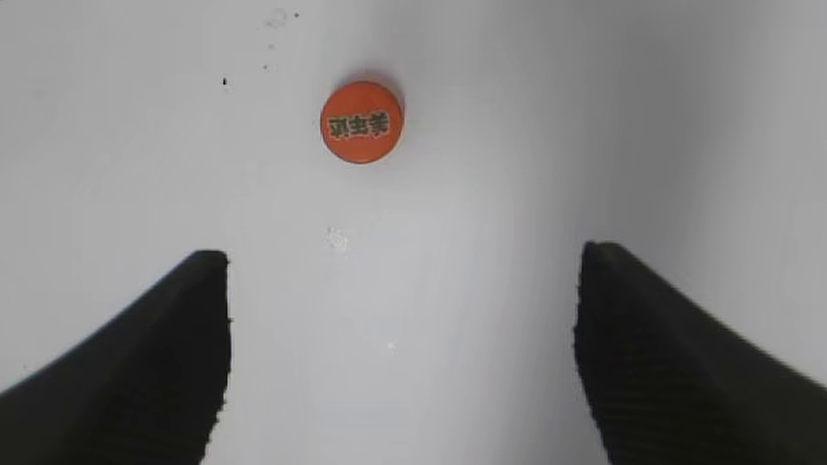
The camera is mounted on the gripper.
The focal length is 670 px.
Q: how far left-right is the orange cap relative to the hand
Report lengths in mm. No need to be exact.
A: left by 13
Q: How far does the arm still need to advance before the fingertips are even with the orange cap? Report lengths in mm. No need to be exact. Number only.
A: 120
